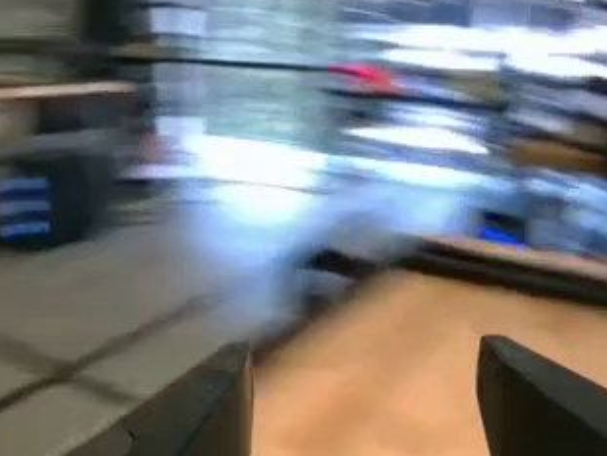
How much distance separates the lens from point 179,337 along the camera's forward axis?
250.7cm

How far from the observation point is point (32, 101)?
370.0 cm

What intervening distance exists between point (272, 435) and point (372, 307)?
0.27m

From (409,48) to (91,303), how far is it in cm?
252.9

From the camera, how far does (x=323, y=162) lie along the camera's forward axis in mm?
4486

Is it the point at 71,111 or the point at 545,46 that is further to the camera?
the point at 71,111

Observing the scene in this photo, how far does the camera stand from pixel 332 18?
4.33 m

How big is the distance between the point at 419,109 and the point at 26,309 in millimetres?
2621

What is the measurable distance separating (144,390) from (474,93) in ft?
8.99

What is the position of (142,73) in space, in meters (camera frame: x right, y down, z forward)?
(-1.146, -1.093, 4.575)

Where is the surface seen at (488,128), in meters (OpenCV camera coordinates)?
(1.120, -0.599, 3.893)

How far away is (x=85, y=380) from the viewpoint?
7.075 feet

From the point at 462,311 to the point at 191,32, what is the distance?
14.730 ft

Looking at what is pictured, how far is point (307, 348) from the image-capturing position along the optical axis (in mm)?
610

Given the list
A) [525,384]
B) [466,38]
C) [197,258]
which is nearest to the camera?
[525,384]

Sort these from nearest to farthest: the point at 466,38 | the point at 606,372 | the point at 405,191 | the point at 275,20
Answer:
the point at 606,372
the point at 466,38
the point at 405,191
the point at 275,20

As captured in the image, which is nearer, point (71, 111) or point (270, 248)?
point (270, 248)

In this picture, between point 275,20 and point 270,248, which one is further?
point 275,20

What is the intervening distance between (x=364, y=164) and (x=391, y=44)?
2.588 ft

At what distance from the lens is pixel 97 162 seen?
356.9 cm

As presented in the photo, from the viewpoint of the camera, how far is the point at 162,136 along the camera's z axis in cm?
482.2

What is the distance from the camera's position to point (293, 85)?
452.8 cm

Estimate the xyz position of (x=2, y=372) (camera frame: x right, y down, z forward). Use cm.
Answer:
(-105.1, 50.6, 219.6)
